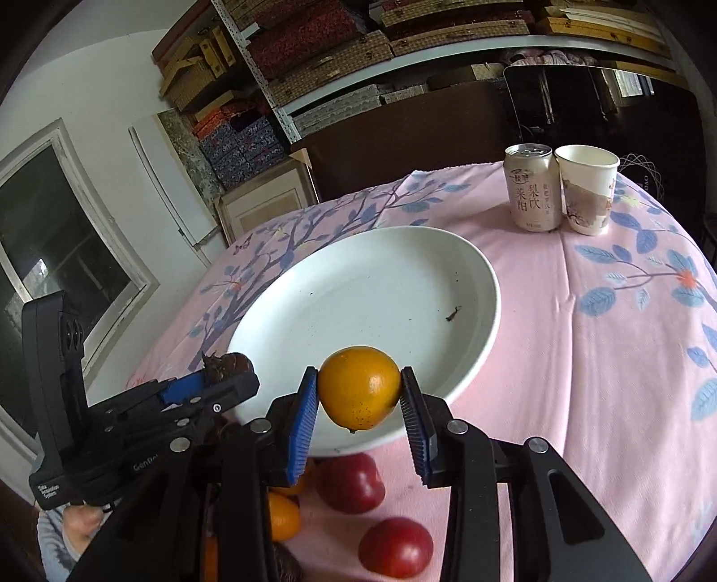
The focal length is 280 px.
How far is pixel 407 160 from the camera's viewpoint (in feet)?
3.110

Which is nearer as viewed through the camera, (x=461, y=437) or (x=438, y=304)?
(x=461, y=437)

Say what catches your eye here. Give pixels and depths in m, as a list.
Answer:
- smooth orange citrus fruit (360, 387): 0.099 m

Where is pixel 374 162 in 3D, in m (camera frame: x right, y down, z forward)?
(0.057, -0.570, 0.995)

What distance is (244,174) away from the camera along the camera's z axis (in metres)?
1.296

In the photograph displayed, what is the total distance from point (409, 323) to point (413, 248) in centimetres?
9.5

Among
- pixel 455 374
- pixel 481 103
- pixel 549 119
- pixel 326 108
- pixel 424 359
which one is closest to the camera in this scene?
pixel 455 374

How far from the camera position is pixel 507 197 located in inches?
12.48

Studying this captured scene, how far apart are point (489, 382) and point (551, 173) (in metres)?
0.213

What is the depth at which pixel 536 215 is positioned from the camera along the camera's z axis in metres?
0.238

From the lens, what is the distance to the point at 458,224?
31.9 centimetres

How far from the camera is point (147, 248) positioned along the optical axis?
103.9 centimetres

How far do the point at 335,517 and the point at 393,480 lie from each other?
0.047 m

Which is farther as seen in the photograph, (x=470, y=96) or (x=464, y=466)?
(x=470, y=96)

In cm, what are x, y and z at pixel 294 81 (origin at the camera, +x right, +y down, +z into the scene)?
(-26.6, -90.4, 81.9)

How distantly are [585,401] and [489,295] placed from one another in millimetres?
104

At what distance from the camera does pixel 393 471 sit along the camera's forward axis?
0.152m

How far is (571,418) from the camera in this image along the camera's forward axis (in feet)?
0.398
